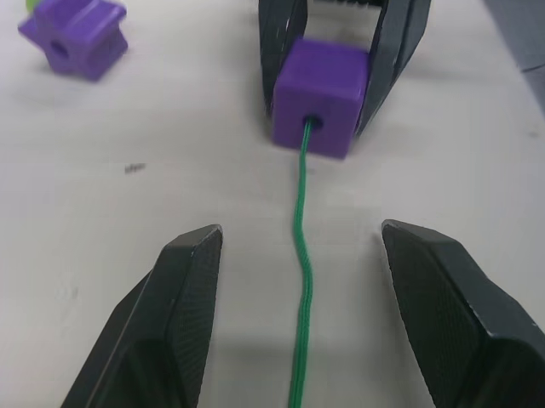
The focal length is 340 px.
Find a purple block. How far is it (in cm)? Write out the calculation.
Pixel: (322, 78)
Edge pixels: (275, 87), (361, 106)
Apparent size = sqrt((361 - 275)**2 + (106 - 87)**2) = 88 px
True size ~ 2.8 cm
Distance from the camera = focal length * true size / apparent size = 340 * 2.8 / 88 = 10.8 cm
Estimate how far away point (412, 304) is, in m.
0.075
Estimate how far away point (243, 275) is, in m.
0.097
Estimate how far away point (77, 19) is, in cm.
13.2
